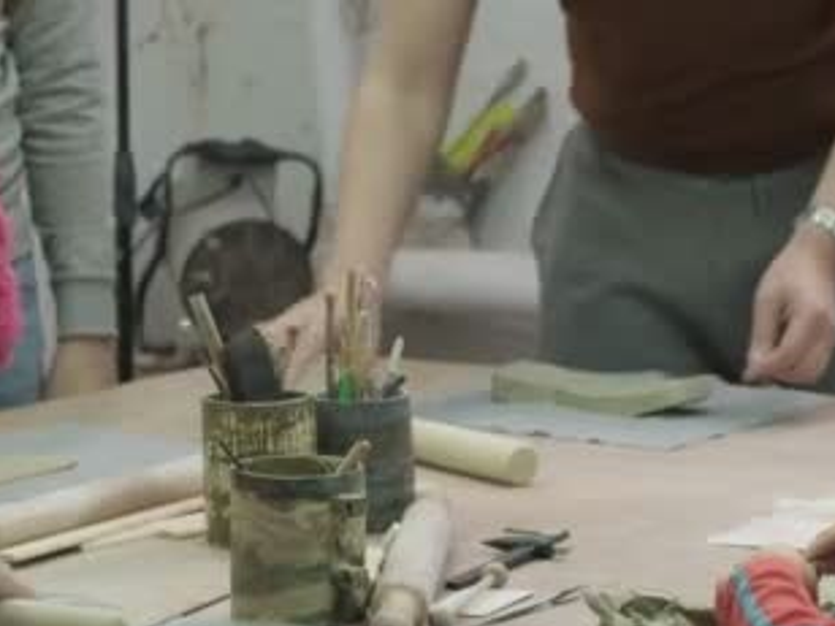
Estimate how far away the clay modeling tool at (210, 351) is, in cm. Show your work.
Edge pixels: (194, 293), (230, 398)
Real size across the line of sight: about 7.7 cm
Apparent size = sqrt((230 - 194)^2 + (398 - 293)^2) = 111 px
Focal length: about 4100 px
Distance = focal length * real size / apparent size = 4100 * 7.7 / 111 = 284.4 cm
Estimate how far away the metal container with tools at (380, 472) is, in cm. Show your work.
Edge pixels: (371, 398), (371, 534)
Real size across the line of sight: about 9.6 cm
Apparent size = 534 - 398 = 136 px
Distance = focal length * real size / apparent size = 4100 * 9.6 / 136 = 289.4 cm
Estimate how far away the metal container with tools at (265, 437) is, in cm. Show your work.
Edge pixels: (225, 397), (225, 547)
Real size across the line of sight: about 10.3 cm
Apparent size = 547 - 397 = 150 px
Distance = focal length * real size / apparent size = 4100 * 10.3 / 150 = 281.5 cm
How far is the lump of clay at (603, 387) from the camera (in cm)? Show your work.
Edge pixels: (491, 380), (704, 400)
Real size across the line of sight: about 17.4 cm
Apparent size = sqrt((704 - 491)^2 + (400 - 380)^2) = 214 px
Distance = focal length * real size / apparent size = 4100 * 17.4 / 214 = 333.4 cm
